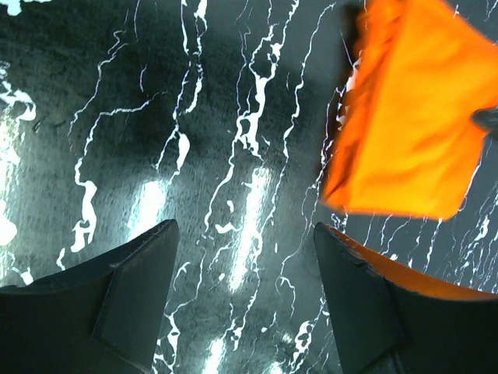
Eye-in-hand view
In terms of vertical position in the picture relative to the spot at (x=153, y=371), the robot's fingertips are further up.
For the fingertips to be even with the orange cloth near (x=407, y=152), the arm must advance 14.8 cm.
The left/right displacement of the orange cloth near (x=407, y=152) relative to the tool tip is 16.1 cm to the right.
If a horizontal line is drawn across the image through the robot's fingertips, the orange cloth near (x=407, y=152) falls above it.
